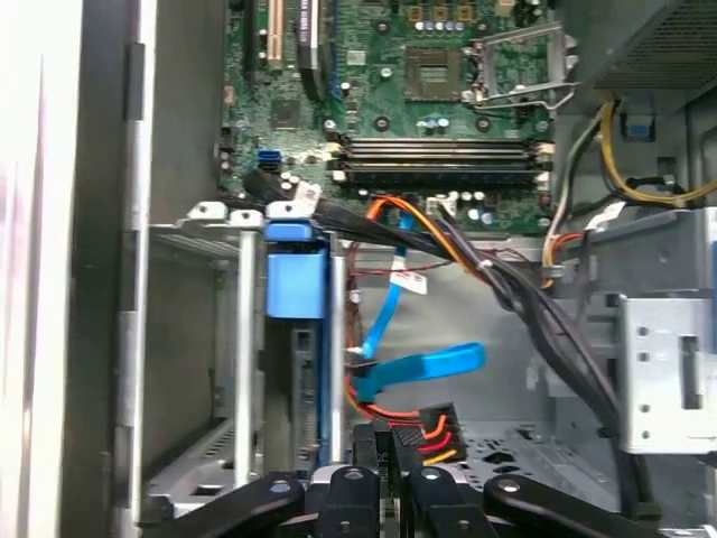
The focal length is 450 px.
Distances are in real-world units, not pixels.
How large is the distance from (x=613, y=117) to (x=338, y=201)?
0.203 m

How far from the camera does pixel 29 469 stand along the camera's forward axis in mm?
339

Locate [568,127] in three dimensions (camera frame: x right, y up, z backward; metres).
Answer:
(0.162, 0.112, -0.336)

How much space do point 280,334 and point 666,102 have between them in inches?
12.71

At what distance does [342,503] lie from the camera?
9.8 centimetres

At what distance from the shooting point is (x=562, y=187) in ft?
1.056

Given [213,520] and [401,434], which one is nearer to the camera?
[213,520]

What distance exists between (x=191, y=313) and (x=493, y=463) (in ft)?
0.697

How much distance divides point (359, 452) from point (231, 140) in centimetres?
25.7

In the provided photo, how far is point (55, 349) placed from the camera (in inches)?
13.53

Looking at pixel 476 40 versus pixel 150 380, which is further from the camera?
pixel 476 40

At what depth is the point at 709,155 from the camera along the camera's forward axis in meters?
0.316

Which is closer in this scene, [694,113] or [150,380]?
[150,380]

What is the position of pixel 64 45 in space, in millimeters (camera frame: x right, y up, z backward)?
(-238, 187, -359)

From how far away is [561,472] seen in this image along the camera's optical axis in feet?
0.800

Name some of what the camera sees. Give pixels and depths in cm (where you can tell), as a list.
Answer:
- blue data cable (433, 364)
- disk (298, 286): 18.3 cm

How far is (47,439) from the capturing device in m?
0.340

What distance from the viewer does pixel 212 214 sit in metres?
0.184
